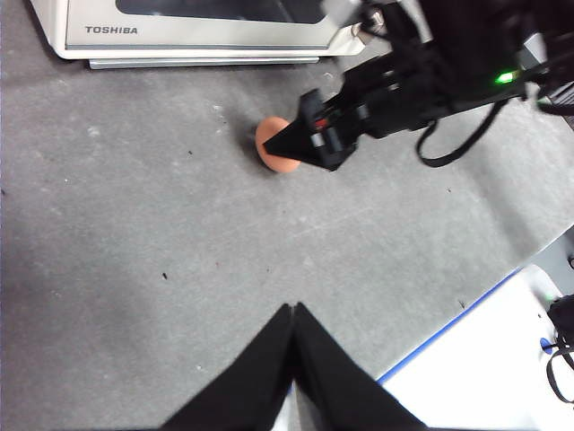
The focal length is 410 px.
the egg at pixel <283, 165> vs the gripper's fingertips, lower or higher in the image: higher
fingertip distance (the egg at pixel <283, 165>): 0.285 metres
